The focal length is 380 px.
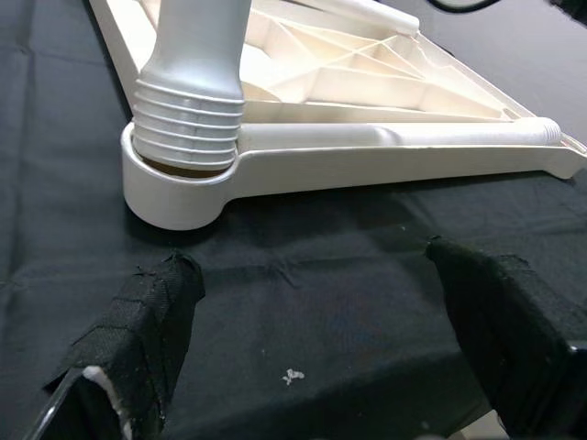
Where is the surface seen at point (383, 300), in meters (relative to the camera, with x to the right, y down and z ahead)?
(0.055, 0.050, 0.236)

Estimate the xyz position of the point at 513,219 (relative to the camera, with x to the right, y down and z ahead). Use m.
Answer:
(0.209, -0.001, 0.358)

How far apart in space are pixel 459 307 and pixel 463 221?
10.31 inches

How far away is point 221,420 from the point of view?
0.158m

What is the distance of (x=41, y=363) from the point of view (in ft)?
0.476

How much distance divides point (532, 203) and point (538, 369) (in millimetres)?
400

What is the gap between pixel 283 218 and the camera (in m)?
0.254

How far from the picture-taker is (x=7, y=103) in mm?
242

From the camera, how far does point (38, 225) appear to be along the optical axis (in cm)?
18.9

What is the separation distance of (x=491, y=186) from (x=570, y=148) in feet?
0.470

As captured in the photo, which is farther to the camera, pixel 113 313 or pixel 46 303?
pixel 46 303

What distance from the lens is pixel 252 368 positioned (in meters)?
0.178

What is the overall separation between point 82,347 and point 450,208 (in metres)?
0.326

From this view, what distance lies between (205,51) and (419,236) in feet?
0.668

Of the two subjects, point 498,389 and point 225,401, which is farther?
point 225,401

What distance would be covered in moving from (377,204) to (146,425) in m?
0.251

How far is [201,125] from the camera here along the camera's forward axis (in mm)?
177

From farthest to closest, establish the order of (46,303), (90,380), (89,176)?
(89,176) → (46,303) → (90,380)

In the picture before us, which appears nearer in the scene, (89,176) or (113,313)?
(113,313)

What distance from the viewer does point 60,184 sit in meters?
0.211

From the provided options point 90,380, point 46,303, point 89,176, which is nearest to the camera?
point 90,380

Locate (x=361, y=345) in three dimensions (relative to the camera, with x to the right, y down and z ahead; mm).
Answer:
(37, 70, 208)

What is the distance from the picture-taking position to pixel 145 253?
0.654 feet
